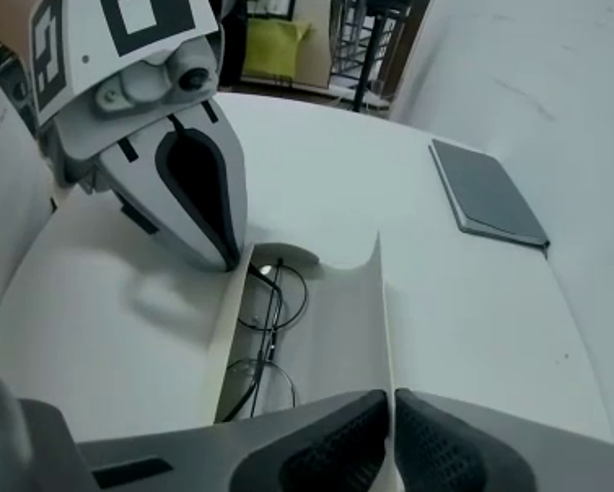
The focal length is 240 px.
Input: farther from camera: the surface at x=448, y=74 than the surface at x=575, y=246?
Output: Yes.
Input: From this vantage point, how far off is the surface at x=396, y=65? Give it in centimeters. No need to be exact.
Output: 241 centimetres.
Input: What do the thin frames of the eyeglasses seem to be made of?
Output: They seem to be made of thin metal wire.
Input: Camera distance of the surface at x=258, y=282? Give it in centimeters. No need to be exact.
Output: 20 centimetres.
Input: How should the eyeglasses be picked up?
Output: Gently by the frame, without touching the lenses.
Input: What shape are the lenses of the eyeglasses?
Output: The lenses are round.
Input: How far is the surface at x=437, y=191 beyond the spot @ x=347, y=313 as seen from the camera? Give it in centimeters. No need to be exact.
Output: 12 centimetres.
